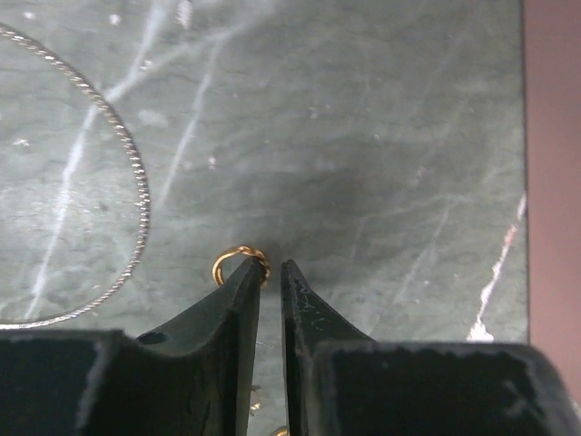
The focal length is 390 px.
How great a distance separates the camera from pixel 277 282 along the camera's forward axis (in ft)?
0.513

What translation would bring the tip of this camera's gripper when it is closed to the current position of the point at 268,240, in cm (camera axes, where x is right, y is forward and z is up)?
(-0.1, -0.1, 1.0)

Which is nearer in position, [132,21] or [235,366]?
[235,366]

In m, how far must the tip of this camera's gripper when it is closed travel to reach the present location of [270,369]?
0.055

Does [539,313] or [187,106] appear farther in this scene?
[539,313]

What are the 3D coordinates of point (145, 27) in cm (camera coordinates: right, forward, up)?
(-4.3, 11.5, 5.6)

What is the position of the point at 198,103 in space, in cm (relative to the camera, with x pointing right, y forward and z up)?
(-3.0, 12.5, 3.7)

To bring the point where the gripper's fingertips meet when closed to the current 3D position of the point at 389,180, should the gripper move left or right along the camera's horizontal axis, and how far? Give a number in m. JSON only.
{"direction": "right", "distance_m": 0.045}

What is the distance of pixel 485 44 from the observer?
131mm

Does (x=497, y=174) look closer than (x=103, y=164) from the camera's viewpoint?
No

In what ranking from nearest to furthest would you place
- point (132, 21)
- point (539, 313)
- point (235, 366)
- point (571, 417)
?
point (571, 417)
point (235, 366)
point (132, 21)
point (539, 313)

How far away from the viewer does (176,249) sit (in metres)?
0.144

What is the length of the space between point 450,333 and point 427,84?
11.3cm

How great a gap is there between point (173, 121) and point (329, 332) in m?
0.085

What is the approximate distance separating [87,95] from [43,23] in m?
0.022

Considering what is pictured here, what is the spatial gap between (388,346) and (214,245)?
11.8 cm

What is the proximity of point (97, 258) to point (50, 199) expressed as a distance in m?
0.026

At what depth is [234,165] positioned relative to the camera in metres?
0.135

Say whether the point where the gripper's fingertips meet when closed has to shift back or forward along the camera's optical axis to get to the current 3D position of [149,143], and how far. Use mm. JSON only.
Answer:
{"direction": "back", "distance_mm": 21}

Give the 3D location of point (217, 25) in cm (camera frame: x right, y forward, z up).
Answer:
(-2.2, 11.7, 5.8)

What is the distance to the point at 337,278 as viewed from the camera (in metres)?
0.160

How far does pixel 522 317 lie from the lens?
184mm

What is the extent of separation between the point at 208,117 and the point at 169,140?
0.015m

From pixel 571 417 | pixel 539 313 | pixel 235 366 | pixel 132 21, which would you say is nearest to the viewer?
pixel 571 417

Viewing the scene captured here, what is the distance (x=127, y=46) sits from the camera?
0.116 m

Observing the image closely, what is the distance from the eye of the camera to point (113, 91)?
0.120 m

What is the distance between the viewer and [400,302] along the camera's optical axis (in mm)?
170
